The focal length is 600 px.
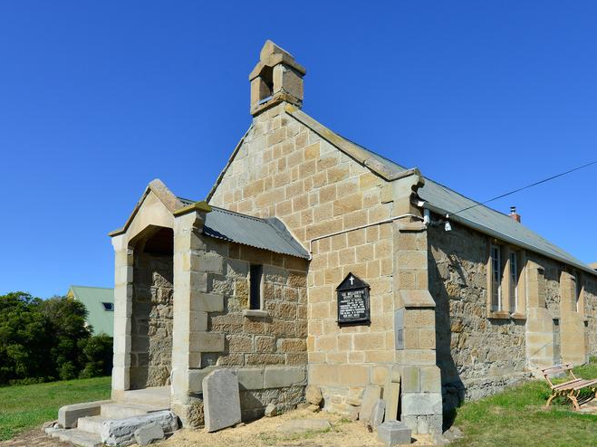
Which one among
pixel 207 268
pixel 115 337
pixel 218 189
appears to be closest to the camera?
pixel 207 268

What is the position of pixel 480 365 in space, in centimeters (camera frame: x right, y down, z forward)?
(424, 330, 1398)

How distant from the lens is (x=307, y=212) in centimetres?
1397

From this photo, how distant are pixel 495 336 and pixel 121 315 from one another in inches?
349

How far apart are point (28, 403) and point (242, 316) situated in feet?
34.3

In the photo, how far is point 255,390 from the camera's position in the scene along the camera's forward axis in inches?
470

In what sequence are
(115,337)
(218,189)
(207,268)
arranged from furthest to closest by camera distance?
(218,189) → (115,337) → (207,268)

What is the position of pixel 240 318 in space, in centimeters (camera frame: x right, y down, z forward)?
(-113, 187, 1194)

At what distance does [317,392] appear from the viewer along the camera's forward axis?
12.7 meters

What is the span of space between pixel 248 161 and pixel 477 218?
7.02 metres

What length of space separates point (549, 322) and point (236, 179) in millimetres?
9501

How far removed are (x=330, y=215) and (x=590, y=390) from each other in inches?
282

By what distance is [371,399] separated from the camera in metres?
11.3

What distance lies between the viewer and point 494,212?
2387 cm

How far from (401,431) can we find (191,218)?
208 inches

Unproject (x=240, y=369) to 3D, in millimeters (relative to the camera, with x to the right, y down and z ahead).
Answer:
(-1109, 2813, 11714)

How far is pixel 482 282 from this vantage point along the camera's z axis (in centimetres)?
1451

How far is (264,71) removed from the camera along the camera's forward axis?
15784mm

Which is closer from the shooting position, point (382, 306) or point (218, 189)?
point (382, 306)

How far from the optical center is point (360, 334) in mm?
12335

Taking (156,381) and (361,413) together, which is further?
(156,381)

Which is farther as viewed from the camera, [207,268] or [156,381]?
[156,381]

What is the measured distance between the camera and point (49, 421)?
42.2ft
